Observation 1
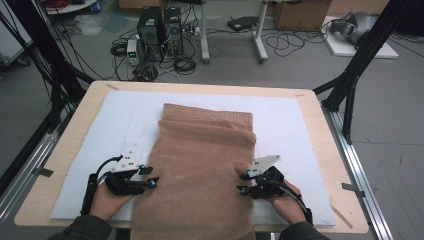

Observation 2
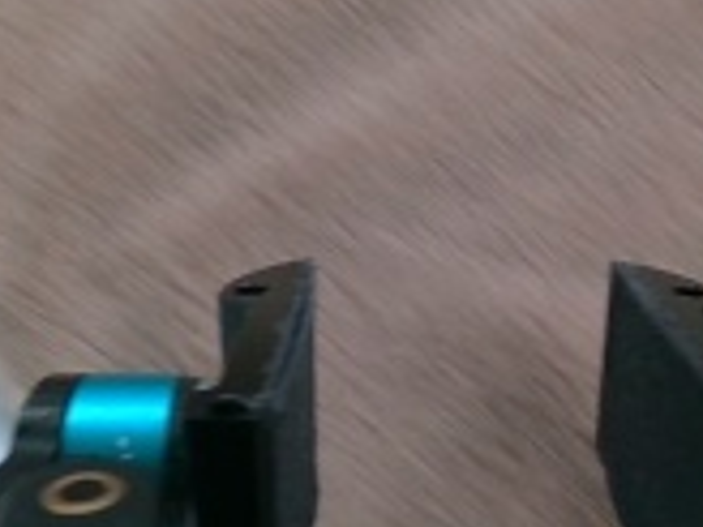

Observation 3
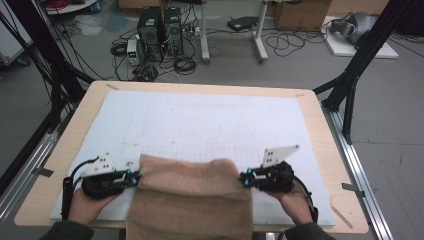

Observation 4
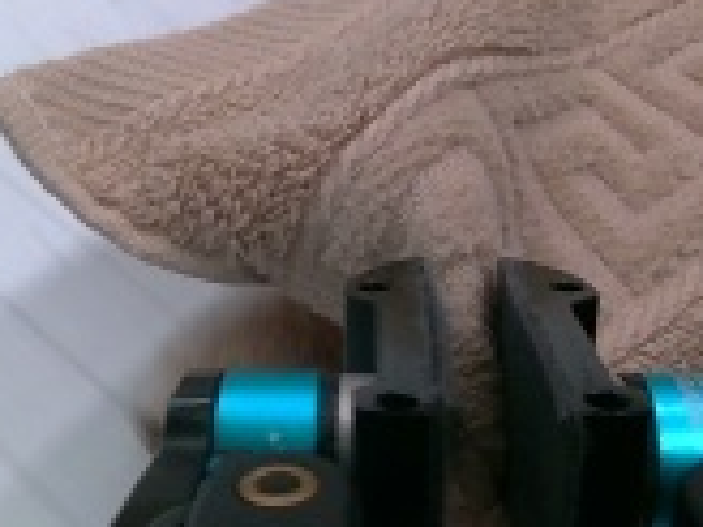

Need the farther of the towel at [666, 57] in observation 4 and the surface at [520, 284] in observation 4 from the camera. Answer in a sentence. It would be the towel at [666, 57] in observation 4.
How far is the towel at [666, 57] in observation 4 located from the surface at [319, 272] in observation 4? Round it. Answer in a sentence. I get 0.09 m.
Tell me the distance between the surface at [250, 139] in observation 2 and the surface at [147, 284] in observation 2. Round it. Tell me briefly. Somewhere around 0.04 m.
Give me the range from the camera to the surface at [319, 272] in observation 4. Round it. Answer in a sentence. Its depth is about 0.14 m.
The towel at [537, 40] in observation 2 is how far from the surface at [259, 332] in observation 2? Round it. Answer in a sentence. That's roughly 0.13 m.
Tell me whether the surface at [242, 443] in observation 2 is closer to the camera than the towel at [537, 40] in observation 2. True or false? True
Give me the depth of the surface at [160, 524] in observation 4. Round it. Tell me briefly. Around 0.07 m.
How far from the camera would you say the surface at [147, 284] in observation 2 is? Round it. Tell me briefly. 0.16 m or so.
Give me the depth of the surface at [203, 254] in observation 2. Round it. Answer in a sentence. It's 0.16 m away.
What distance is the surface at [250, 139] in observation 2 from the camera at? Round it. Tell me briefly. 0.18 m or so.
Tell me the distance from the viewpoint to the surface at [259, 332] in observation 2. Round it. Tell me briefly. Estimated at 0.09 m.
